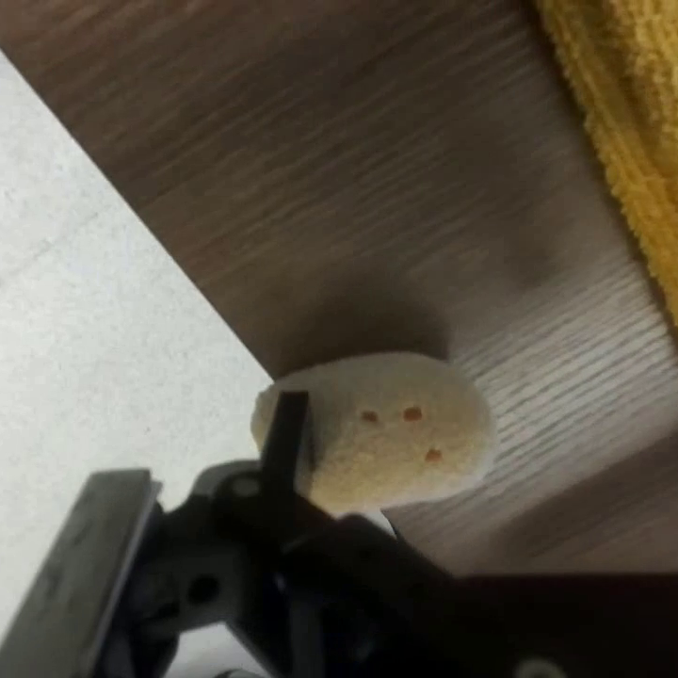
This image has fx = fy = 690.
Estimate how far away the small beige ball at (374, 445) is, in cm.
16.5
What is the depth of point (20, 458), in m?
0.953
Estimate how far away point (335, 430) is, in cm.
16.0
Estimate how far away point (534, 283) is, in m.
0.178
